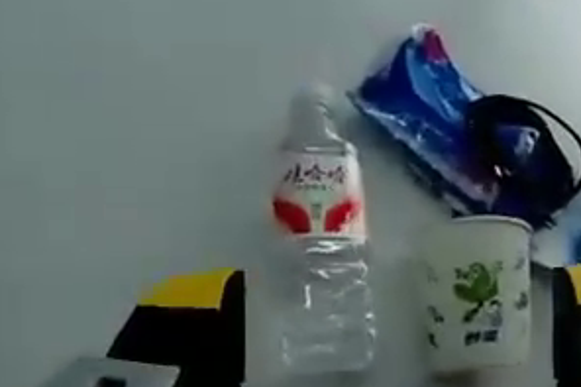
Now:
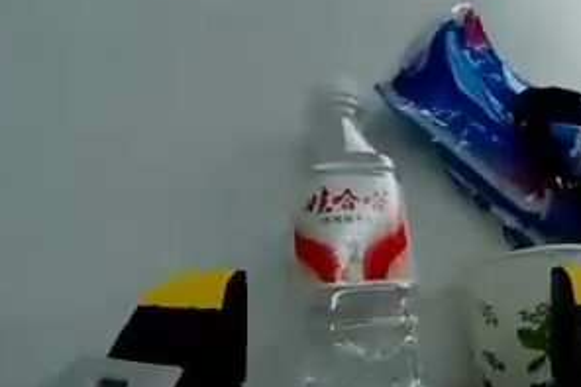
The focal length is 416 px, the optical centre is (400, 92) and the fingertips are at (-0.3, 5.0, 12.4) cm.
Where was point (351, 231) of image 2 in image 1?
[317, 196]
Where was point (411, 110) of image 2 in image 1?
[375, 113]
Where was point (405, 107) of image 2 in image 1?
[370, 110]
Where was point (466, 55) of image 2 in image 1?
[425, 68]
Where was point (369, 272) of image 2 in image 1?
[329, 226]
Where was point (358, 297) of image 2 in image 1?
[321, 250]
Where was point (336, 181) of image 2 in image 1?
[307, 159]
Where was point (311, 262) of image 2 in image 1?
[285, 219]
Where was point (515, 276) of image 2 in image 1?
[452, 241]
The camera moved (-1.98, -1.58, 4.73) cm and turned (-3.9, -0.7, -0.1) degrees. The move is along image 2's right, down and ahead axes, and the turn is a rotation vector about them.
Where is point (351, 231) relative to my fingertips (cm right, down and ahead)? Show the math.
Same point in image 1: (317, 196)
Lens distortion: small
Without the rotation = (317, 196) rotated by (3.9, 0.7, 0.1) degrees = (323, 166)
Shift in y = 166 - 231 = -65 px
Pixels from centre = 166 - 92 = 74 px
Depth = (focal length · move down - pixels from centre · move ahead) / shift = (416 · (-1.58) - 74 · 4.73) / (-65) = (-657.28 - 350.02) / (-65) = -1007.3 / (-65) = 15.5 cm
Right of the camera ≈ -1.9 cm
Down from the camera ≈ 5.4 cm
From the fingertips = (right, down, depth) - fingertips = (-1.9, 5.4, 15.5) - (-0.3, 5.0, 12.4) = (-1.6, 0.4, 3.1) cm
If I closed now, would that point be between the fingertips? no
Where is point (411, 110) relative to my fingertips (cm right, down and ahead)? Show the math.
Same point in image 1: (375, 113)
Lens distortion: small
Without the rotation = (375, 113) rotated by (3.9, 0.7, 0.1) degrees = (380, 85)
Shift in x = 380 - 411 = -31 px
Pixels from centre = 380 - 400 = -20 px
Depth = (focal length · move right - pixels from centre · move ahead) / shift = (416 · (-1.98) - (-20) · 4.73) / (-31) = (-823.68 - (-94.6)) / (-31) = -729.08 / (-31) = 23.5 cm
Right of the camera = (x - centre x) · depth / focal length = (411 - 400) · 23.5 / 416 = 0.6 cm
Down from the camera = (y - centre y) · depth / focal length = (110 - 92) · 23.5 / 416 = 1.0 cm
From the fingertips = (right, down, depth) - fingertips = (0.6, 1.0, 23.5) - (-0.3, 5.0, 12.4) = (0.9, -4.0, 11.1) cm
If I closed now, would that point be between the fingertips? no
